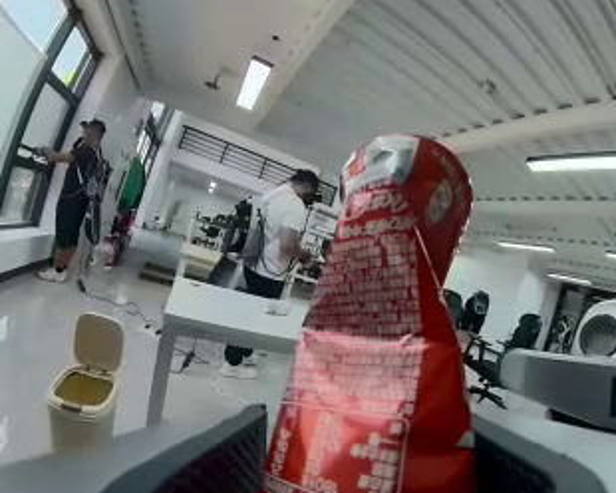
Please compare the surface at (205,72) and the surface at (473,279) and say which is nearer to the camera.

the surface at (205,72)

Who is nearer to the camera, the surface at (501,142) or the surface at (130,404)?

the surface at (130,404)

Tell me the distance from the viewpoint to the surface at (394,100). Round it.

2.9 m

